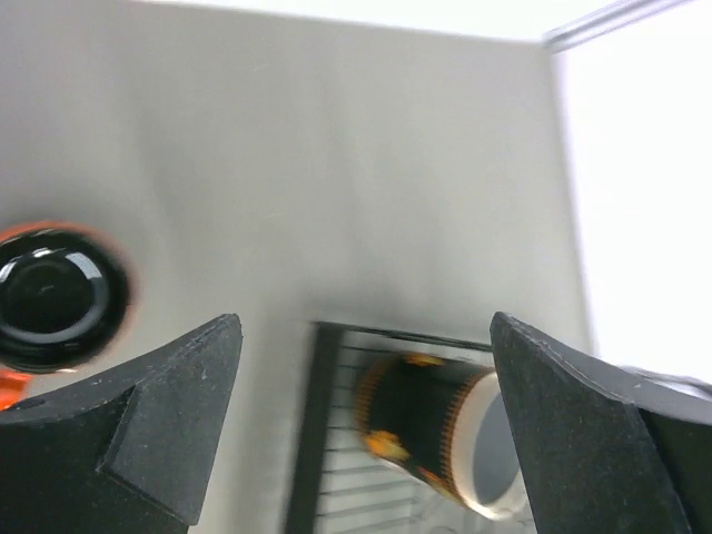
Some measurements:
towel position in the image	not in this picture
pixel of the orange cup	(50, 306)
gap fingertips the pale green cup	no pale green cup visible
